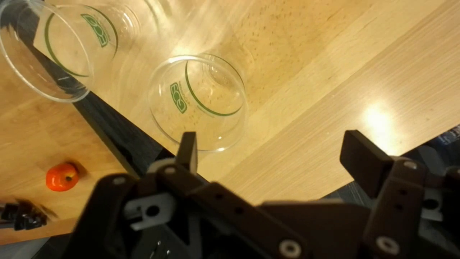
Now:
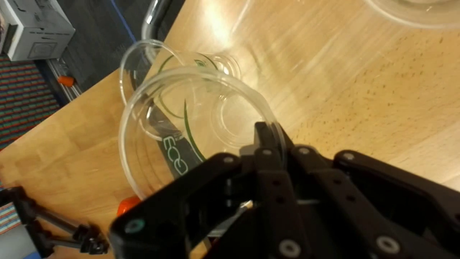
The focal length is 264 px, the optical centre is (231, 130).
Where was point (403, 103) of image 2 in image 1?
[280, 41]
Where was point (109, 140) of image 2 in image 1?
[15, 109]
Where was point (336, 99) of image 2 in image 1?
[229, 42]
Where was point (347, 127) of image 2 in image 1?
[241, 67]
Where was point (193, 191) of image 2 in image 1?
on the gripper
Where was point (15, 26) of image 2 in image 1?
out of view
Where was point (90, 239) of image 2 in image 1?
[23, 215]
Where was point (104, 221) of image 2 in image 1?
[34, 194]
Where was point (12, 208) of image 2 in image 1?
out of view
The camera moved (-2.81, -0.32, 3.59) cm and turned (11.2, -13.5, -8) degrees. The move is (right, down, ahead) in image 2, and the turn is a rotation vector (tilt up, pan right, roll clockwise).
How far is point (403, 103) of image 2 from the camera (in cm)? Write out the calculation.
Match in image 1: (280, 41)
Lens distortion: small
Without the rotation = (280, 41) rotated by (-11.2, 13.5, 8) degrees = (354, 103)
Disparity in x = 354 − 403 = -49 px
Pixels from centre = 354 − 231 = 123 px
Depth = (focal length × move right − pixels from centre × move ahead) ÷ disparity = (264 × (-2.81) − 123 × 3.59) ÷ (-49) = (-741.84 − 441.57) ÷ (-49) = -1183.41 ÷ (-49) = 24.2 cm
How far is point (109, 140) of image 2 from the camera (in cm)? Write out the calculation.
Match in image 1: (15, 109)
Lens distortion: small
Without the rotation = (15, 109) rotated by (-11.2, 13.5, 8) degrees = (105, 138)
Disparity in x = 105 − 109 = -4 px, too small to triangulate
Depth ≈ 76.2 cm
